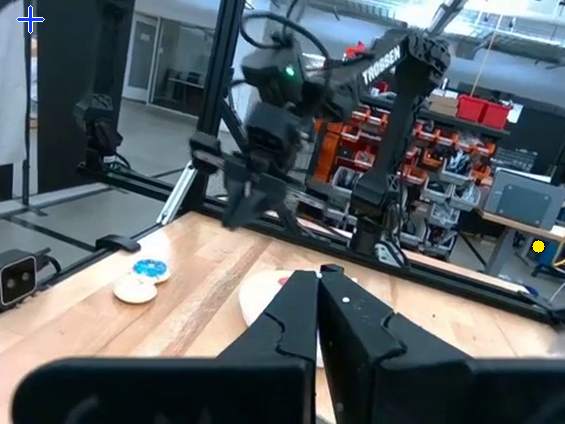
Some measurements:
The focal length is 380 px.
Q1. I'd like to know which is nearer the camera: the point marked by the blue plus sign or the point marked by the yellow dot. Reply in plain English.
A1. The point marked by the blue plus sign is closer.

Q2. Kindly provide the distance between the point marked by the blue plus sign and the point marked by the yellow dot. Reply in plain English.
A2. Estimated: 4.4 meters.

